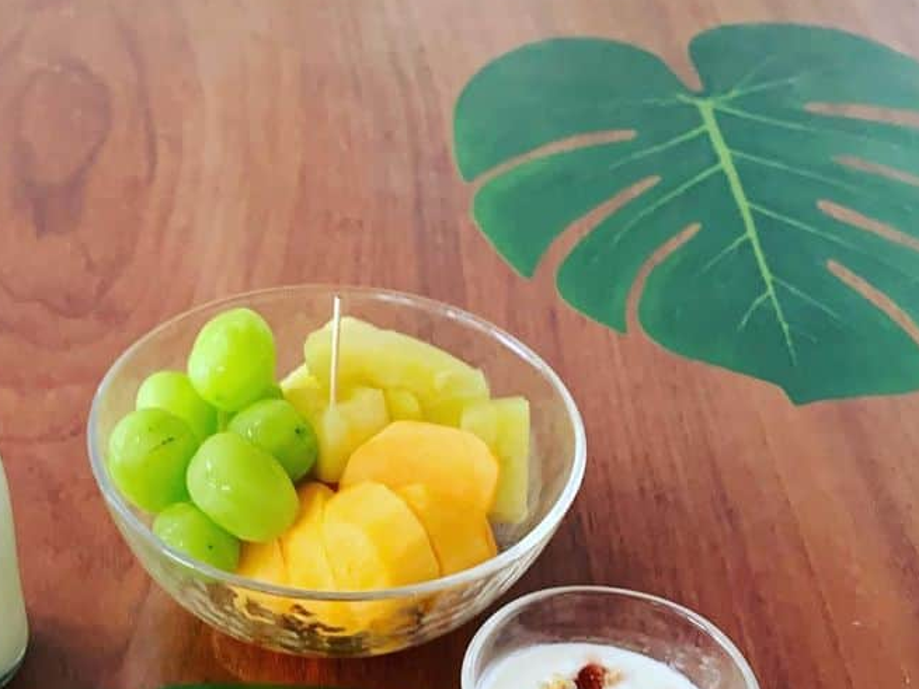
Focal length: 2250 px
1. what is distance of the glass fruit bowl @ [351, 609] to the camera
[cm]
around 65.4 centimetres
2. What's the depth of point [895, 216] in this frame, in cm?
around 86.2 centimetres
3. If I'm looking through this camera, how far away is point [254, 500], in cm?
around 65.4 centimetres
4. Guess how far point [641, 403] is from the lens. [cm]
around 78.5 centimetres
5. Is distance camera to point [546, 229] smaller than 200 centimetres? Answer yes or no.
yes
